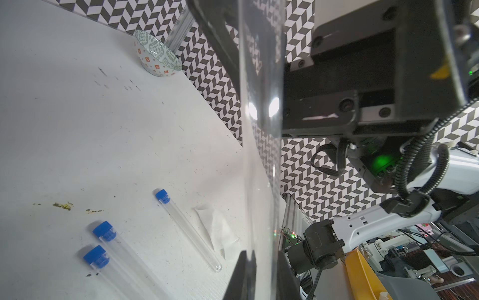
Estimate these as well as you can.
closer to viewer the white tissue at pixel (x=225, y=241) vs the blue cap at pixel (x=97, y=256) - the blue cap
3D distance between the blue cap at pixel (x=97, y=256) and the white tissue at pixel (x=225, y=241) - 19.8 centimeters
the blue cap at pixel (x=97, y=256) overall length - 2.2 centimeters
